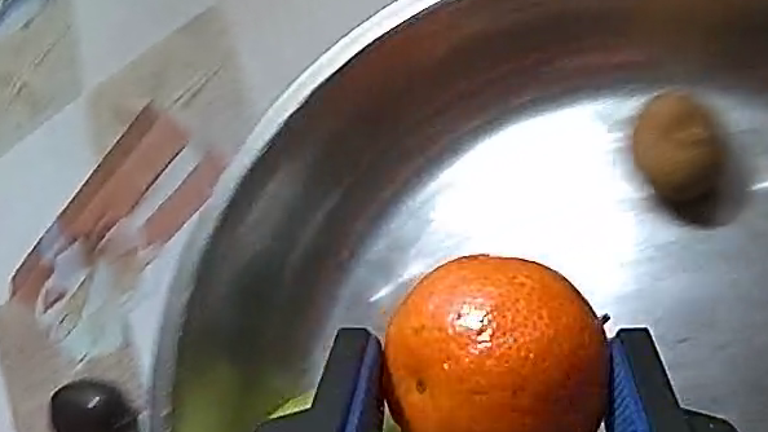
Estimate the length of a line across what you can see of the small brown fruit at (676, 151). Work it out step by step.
Real size ~ 2.2 cm
Edges: (634, 167), (721, 136)
Size in pixels = sqrt((721 - 634)**2 + (167 - 136)**2) = 92 px
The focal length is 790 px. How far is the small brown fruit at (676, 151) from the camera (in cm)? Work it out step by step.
Depth = focal length * real size / size in pixels = 790 * 2.2 / 92 = 18.9 cm
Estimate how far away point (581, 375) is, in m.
0.108
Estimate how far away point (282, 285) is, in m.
0.203
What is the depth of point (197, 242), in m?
0.193
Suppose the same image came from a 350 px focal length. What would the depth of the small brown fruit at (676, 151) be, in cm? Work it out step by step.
Depth = focal length * real size / size in pixels = 350 * 2.2 / 92 = 8.4 cm
